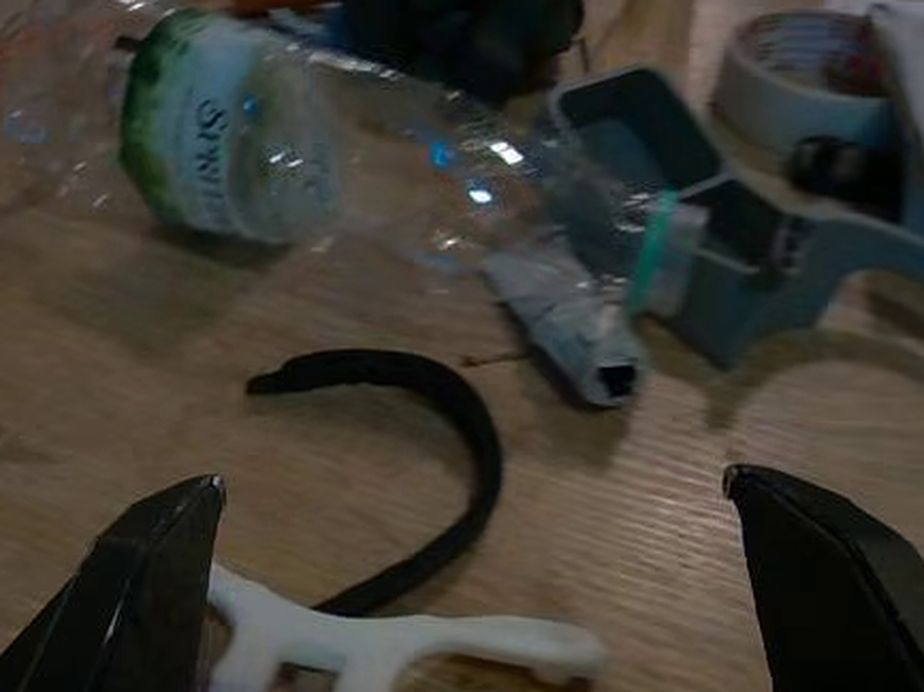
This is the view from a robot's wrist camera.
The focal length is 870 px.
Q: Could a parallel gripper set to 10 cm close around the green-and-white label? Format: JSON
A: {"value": true}
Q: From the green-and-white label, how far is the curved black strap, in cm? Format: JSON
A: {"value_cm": 12.8}
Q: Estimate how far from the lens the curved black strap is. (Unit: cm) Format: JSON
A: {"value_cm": 24.1}
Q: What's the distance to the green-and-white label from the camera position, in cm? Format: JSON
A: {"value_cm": 27.9}
